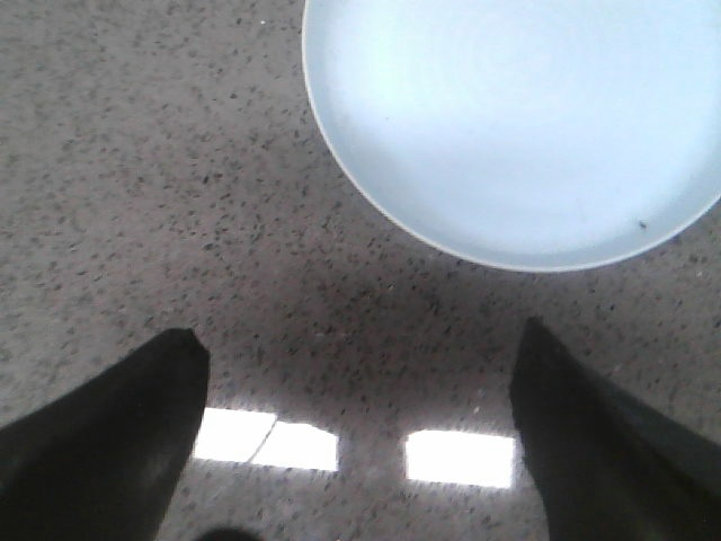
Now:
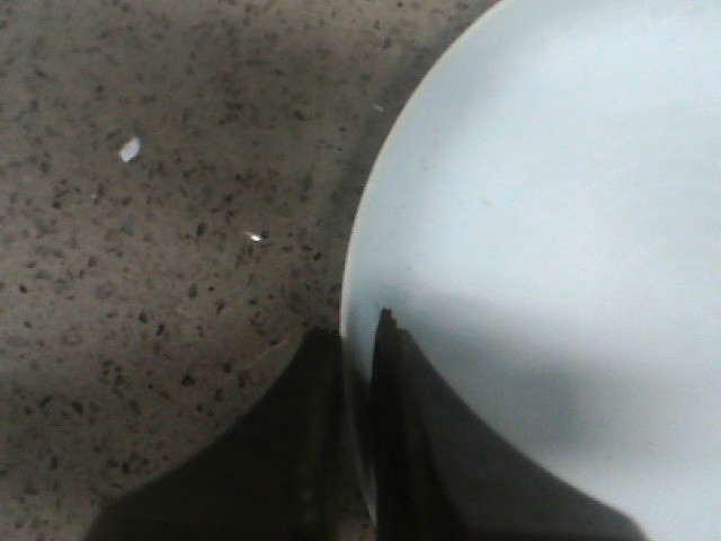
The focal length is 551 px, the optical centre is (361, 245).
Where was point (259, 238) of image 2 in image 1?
[264, 21]
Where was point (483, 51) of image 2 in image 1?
out of view
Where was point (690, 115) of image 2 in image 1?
out of view
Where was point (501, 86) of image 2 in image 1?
out of view
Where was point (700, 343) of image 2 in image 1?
[525, 65]
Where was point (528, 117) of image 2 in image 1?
out of view
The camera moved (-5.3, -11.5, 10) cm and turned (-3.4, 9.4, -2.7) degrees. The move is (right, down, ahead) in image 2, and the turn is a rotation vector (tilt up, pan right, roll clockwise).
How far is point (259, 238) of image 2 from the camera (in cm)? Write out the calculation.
Match in image 1: (264, 21)
Lens distortion: small
With the camera's turn undone = (264, 21) rotated by (3.4, -9.4, 2.7) degrees = (176, -36)
Disparity in y = -36 − 238 = -274 px
Pixels from centre = -36 − 245 = -281 px
Depth = (focal length × move down − pixels from centre × move ahead) / disparity = (551 × (-11.5) − (-281) × 10) / (-274) = (-6336.5 − (-2810)) / (-274) = -3526.5 / (-274) = 12.9 cm
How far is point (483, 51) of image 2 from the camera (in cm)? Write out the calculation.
Match in image 1: out of view, so can't triangulate
Estimated depth ≈ 13.9 cm
